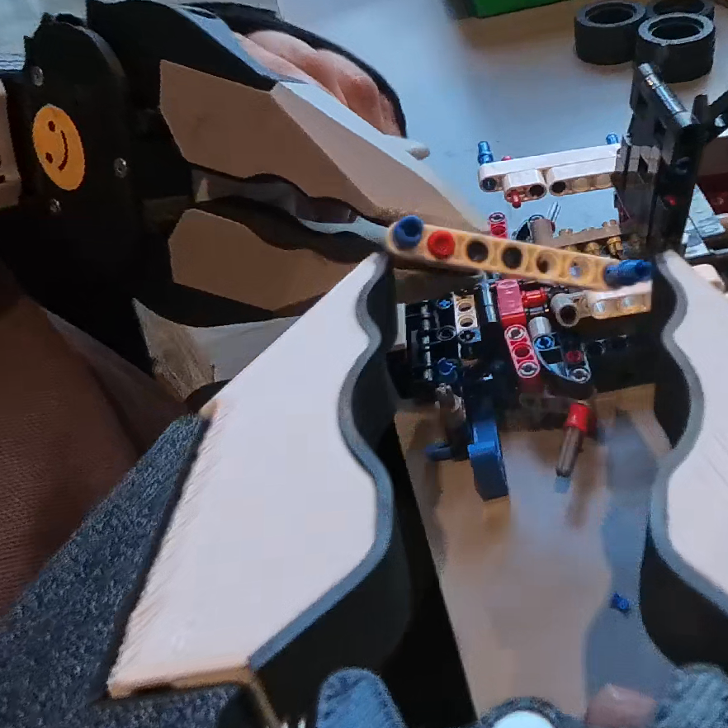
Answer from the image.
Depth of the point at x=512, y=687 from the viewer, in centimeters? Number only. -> 16.8
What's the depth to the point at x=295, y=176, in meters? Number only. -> 0.174
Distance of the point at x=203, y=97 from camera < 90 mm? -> No.
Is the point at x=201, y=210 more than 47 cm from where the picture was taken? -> No.
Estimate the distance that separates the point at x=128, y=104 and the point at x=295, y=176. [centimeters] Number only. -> 6.1
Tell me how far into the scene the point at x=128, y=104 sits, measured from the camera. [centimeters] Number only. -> 20.4
